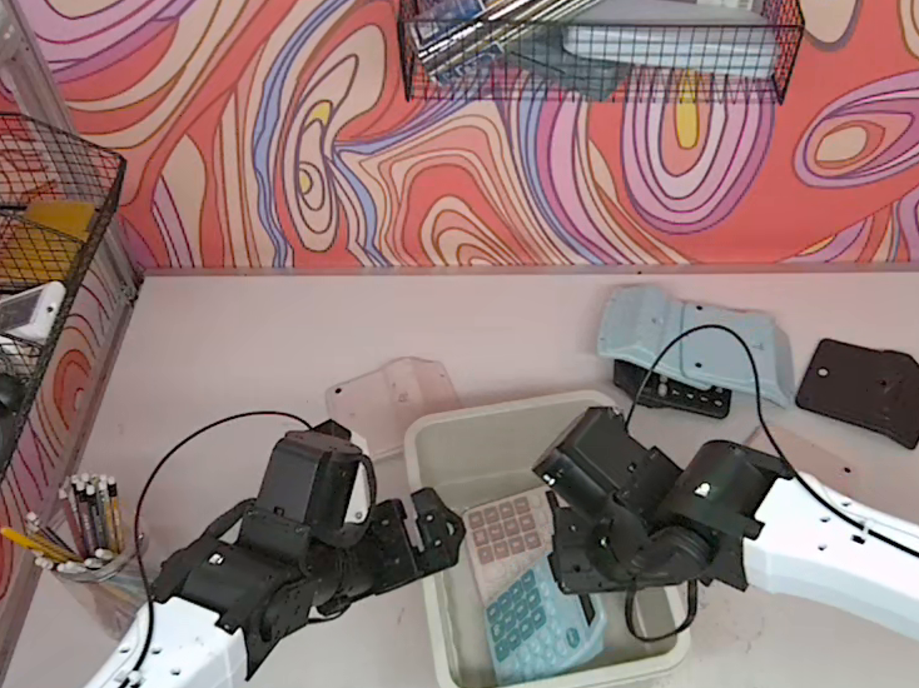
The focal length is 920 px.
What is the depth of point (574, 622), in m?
0.791
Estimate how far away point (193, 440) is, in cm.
71.0
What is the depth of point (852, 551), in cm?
51.6
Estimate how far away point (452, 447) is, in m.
0.902
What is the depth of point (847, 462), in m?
1.031
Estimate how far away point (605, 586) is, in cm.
71.1
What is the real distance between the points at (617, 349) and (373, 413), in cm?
29.2
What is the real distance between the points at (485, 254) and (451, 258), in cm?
4.6
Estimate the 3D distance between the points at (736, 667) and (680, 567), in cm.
38.6
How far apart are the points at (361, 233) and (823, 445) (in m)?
0.641
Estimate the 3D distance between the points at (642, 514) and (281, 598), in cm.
23.6
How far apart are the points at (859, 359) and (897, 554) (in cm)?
65.3
